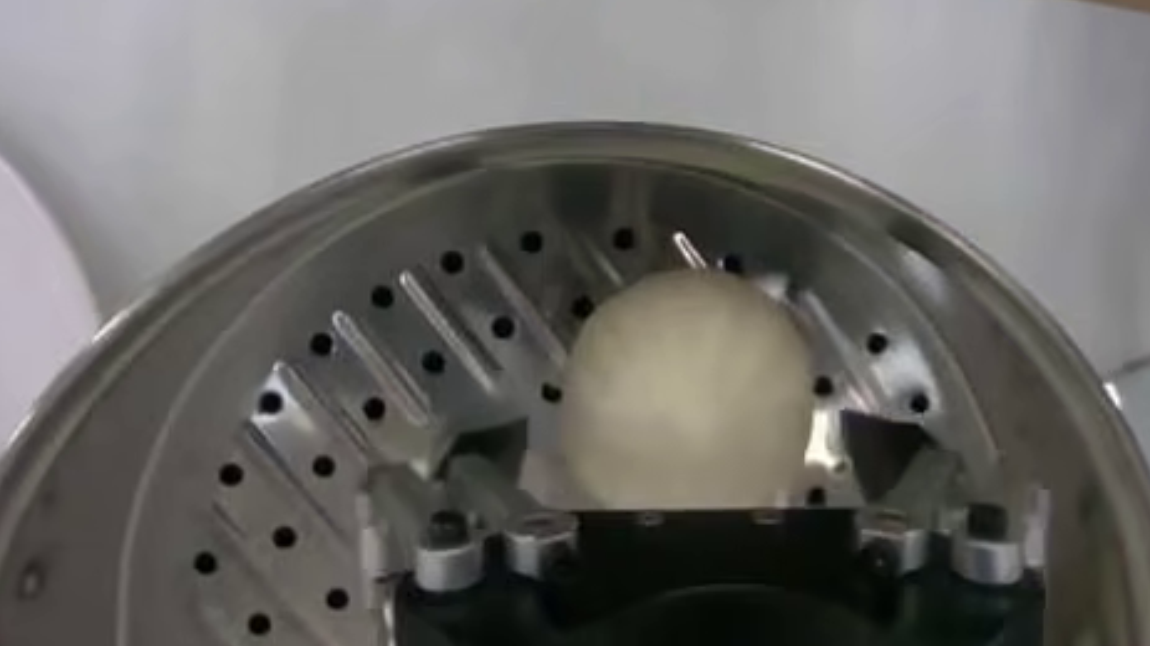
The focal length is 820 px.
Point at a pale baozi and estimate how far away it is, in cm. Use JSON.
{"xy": [684, 388], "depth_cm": 20.9}
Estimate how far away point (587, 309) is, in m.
0.253
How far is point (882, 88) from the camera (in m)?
0.413
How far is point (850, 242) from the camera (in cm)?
25.4
